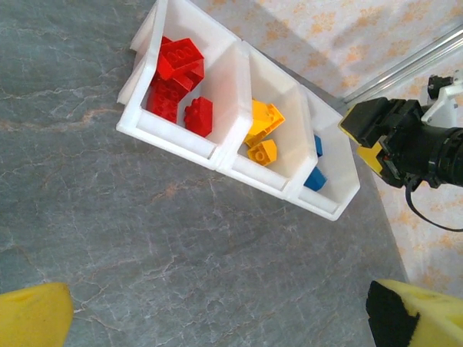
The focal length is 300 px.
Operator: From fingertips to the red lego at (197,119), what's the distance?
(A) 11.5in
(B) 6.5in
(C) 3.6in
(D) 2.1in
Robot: A
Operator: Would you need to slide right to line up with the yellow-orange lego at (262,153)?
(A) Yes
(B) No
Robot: A
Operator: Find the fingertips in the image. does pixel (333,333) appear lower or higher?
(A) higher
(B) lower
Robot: B
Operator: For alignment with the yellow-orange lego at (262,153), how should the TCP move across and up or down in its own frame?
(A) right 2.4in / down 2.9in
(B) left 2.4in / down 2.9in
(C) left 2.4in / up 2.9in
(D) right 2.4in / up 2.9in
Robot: A
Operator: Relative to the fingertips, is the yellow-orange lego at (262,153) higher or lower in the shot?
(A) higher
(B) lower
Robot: A
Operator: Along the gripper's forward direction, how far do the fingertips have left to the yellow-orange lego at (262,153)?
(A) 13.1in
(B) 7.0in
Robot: A
